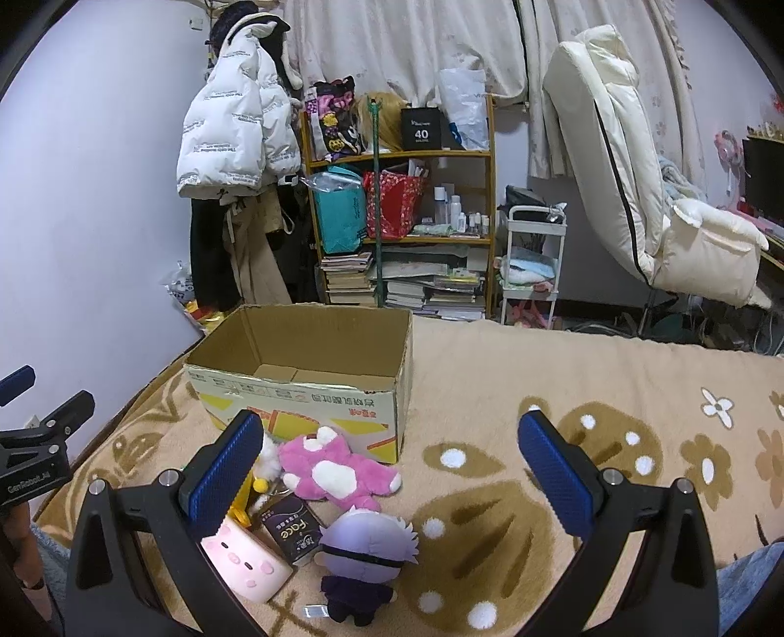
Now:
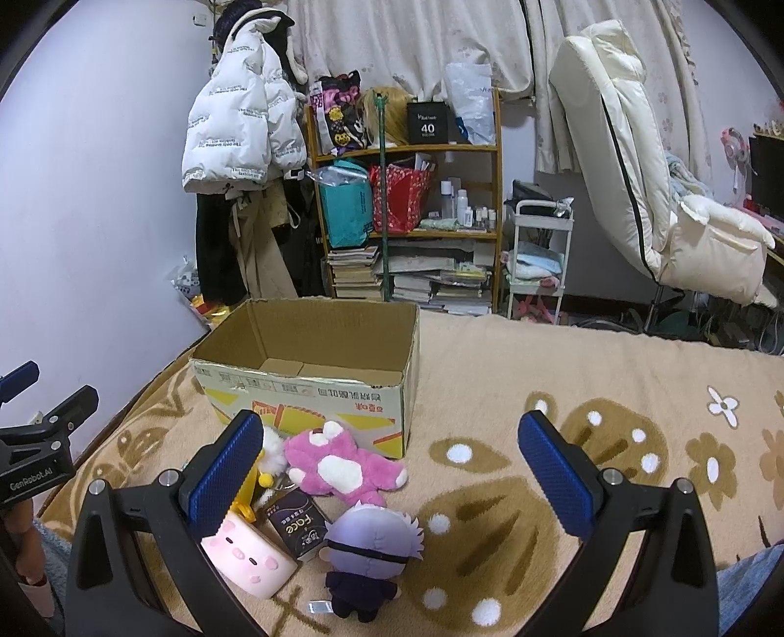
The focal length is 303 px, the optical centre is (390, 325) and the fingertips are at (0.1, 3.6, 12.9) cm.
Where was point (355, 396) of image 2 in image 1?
[349, 402]
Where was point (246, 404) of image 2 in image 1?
[242, 407]
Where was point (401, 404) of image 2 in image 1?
[394, 409]
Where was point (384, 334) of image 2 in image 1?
[377, 340]
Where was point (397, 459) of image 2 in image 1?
[391, 464]
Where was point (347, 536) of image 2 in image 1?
[342, 540]
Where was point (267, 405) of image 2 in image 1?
[261, 410]
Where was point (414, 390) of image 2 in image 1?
[407, 395]
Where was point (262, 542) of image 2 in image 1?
[257, 547]
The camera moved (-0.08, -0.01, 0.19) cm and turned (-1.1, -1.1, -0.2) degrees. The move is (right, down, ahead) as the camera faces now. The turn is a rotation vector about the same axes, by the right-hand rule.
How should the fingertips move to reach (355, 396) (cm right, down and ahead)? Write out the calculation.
Match in image 1: (349, 402)
Lens distortion: small
Without the rotation = (349, 402) rotated by (1.1, 1.1, 0.2) degrees = (355, 396)
Shift in x = 355 - 355 = 0 px, too small to triangulate
Estimated depth ≈ 25.3 cm
Right of the camera ≈ -3.0 cm
Down from the camera ≈ 6.1 cm
Offset = (right, down, depth) - fingertips = (-3.0, 6.1, 25.3) - (0.1, 3.6, 12.9) = (-3.1, 2.5, 12.4) cm
Between the fingers? no
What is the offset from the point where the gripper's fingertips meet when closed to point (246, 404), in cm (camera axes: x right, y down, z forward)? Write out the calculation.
Match in image 1: (242, 407)
Lens distortion: too large to triangulate
Estimated depth ≈ 29.8 cm
Right of the camera ≈ -15.8 cm
Down from the camera ≈ 8.6 cm
Offset = (right, down, depth) - fingertips = (-15.8, 8.6, 29.8) - (0.1, 3.6, 12.9) = (-15.9, 5.0, 16.9) cm
Between the fingers? no
